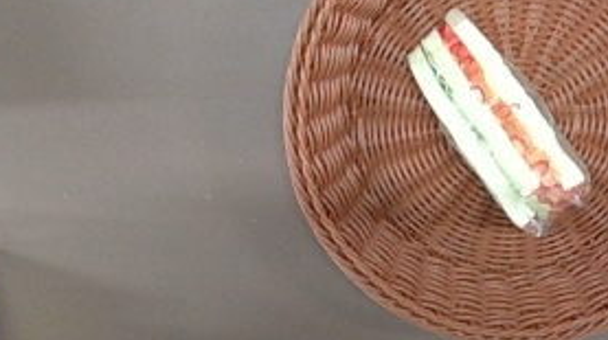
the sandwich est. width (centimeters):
5.1
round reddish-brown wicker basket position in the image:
<354, 194>
